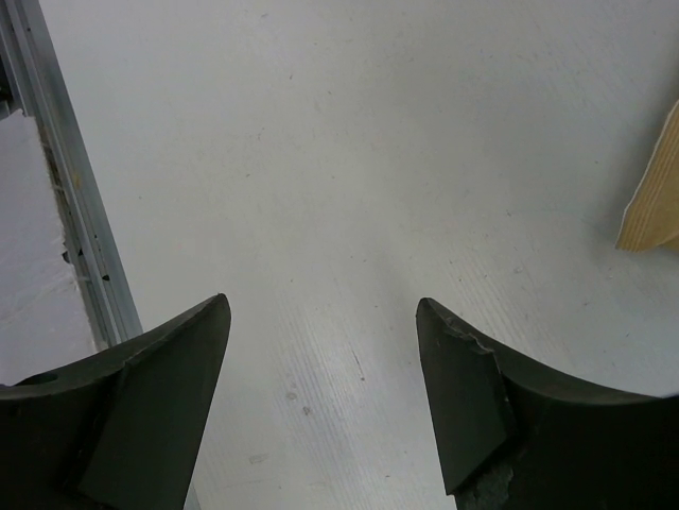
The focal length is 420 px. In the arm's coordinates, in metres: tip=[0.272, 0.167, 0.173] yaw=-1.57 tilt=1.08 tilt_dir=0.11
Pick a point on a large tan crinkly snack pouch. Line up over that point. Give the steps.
Large tan crinkly snack pouch: pixel (651, 213)
Where the gripper would land: (373, 323)
Gap right in the image ~ 0.161 m
Gap up in the image ~ 0.058 m
Image right, in the arm's axes = (cos(yaw), sin(yaw)) = (cos(-1.57), sin(-1.57)) = (0.001, -1.000)
Image up, in the arm's axes = (-sin(yaw), cos(yaw)) = (1.000, 0.001)
Move = gap right * image right + gap up * image up = 0.161 * (0.001, -1.000) + 0.058 * (1.000, 0.001) = (0.058, -0.161) m
New position = tip + move = (0.272, 0.167) + (0.058, -0.161) = (0.330, 0.006) m
Length of the move = sqrt(0.058**2 + (-0.161)**2) = 0.171 m
Lined up before the move (within 0.02 m)? 0.171 >= 0.02, so no
